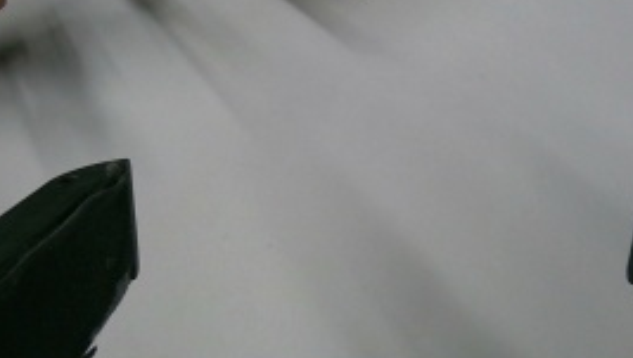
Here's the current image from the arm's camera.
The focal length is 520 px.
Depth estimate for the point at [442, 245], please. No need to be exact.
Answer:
20cm
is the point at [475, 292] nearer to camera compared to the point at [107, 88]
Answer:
yes
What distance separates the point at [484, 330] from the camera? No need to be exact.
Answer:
18cm
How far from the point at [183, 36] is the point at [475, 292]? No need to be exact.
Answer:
23cm
